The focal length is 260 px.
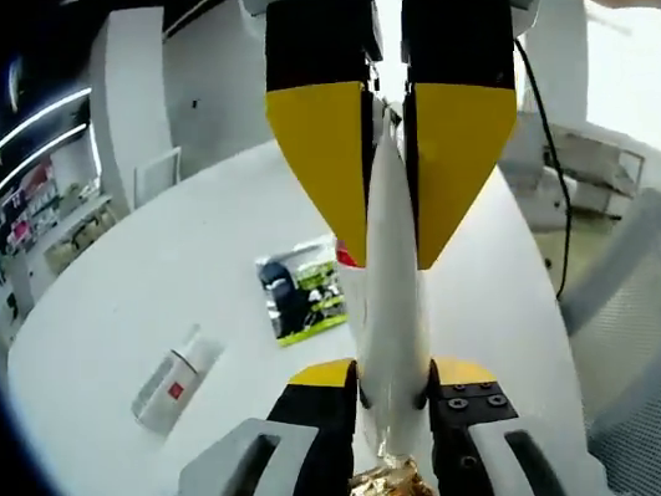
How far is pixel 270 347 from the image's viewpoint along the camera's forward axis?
9.27 inches

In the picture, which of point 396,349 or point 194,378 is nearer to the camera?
point 396,349

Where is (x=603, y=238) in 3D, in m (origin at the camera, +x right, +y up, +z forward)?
(2.116, 0.083, 1.239)

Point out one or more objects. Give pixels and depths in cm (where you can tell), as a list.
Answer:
- boxed tube (177, 376): 19.1 cm
- white tube (390, 315): 6.6 cm
- green-black packet (300, 296): 28.3 cm
- round white table (145, 290)

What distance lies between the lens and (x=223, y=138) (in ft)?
8.32

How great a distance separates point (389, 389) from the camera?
0.08 m

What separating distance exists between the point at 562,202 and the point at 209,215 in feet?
5.32

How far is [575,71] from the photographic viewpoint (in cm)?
103.3

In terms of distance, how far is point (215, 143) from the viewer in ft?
8.52

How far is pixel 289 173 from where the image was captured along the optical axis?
0.73m

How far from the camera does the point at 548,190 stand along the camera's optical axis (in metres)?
1.15

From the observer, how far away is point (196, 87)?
7.492 feet

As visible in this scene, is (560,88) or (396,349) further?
(560,88)

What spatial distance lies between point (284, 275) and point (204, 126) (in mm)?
2949

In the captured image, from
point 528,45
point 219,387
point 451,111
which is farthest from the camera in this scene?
point 528,45

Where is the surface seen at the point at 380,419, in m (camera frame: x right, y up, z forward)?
(0.015, -0.062, 0.080)

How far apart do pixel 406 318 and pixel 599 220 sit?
8.958ft

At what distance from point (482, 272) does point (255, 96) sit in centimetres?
262.7
